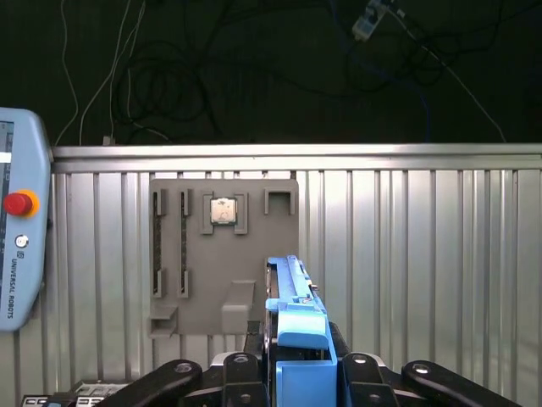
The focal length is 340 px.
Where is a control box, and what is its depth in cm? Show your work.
Location: (16, 254)
Edge pixels: (25, 110), (25, 320)
Apparent span = 320 - 110 = 210 px
True span ~ 27.9 cm
Depth = focal length * true span / apparent span = 340 * 27.9 / 210 = 45.2 cm
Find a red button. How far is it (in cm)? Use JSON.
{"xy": [16, 203], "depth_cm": 41.5}
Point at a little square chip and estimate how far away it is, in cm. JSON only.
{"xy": [224, 210], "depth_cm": 45.2}
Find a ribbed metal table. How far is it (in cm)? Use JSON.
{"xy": [423, 254], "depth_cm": 47.7}
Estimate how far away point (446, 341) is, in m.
0.479
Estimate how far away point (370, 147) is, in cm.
47.2
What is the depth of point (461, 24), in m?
1.301
